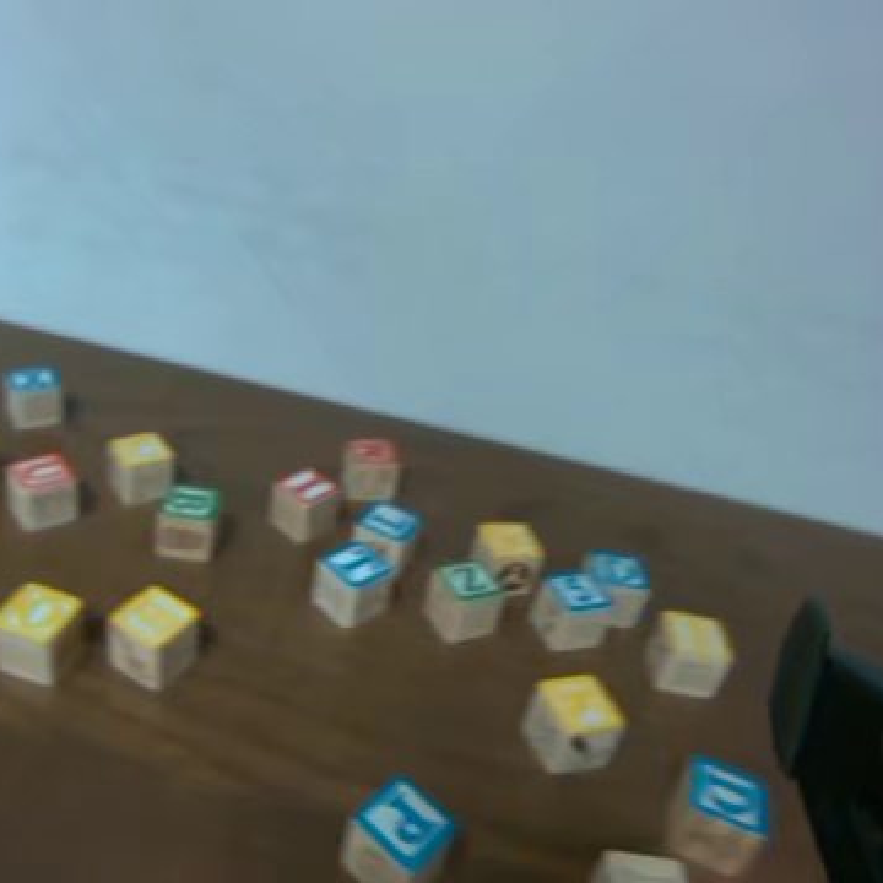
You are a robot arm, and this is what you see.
Query: distance from fingertips to the cube located at (x=155, y=624), in millimetres?
Result: approx. 296mm
Query: Sideways distance, fingertips to the yellow block located at (x=40, y=609), in millimetres?
Result: left: 152mm
Query: Tell me how far into the scene the yellow block located at (x=40, y=609) sits, measured from the camera. Give it in millimetres.
Result: approx. 365mm
